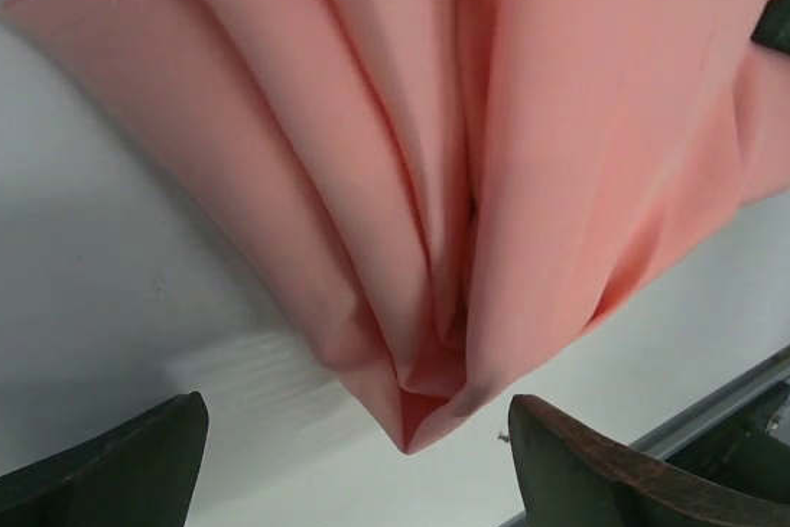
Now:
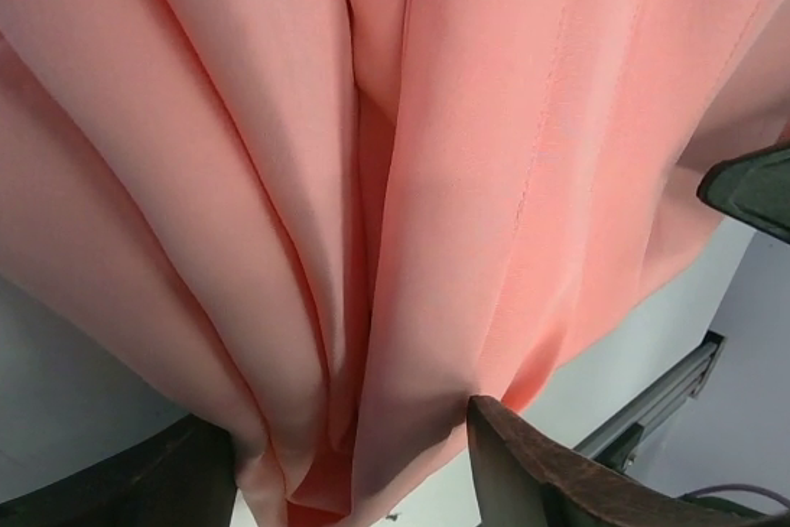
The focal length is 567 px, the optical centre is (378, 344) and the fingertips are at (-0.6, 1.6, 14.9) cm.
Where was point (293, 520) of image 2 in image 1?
[407, 407]
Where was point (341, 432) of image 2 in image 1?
[447, 322]
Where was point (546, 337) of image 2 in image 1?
[646, 222]
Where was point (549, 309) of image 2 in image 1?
[647, 199]
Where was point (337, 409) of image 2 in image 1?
[442, 300]
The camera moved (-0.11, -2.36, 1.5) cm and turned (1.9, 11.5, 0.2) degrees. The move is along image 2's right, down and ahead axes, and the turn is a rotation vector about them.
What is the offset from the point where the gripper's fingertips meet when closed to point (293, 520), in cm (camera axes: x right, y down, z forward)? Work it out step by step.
Same point in image 1: (407, 407)
Lens distortion: small
With the camera's turn undone = (407, 407) rotated by (-1.9, -11.5, -0.2) degrees = (293, 427)
Shift in y = 427 - 520 = -93 px
Pixels from centre = 427 - 344 = 83 px
Depth = (focal length * move down - pixels from centre * move ahead) / shift = (567 * (-2.36) - 83 * 1.5) / (-93) = (-1338.12 - 124.5) / (-93) = -1462.62 / (-93) = 15.7 cm
Right of the camera = (x - centre x) * depth / focal length = (293 - 378) * 15.7 / 567 = -2.4 cm
Down from the camera = (y - centre y) * depth / focal length = (520 - 344) * 15.7 / 567 = 4.9 cm
Offset = (right, down, depth) - fingertips = (-2.4, 4.9, 15.7) - (-0.6, 1.6, 14.9) = (-1.8, 3.3, 0.8) cm
If I closed now, would that point be between the fingertips? no
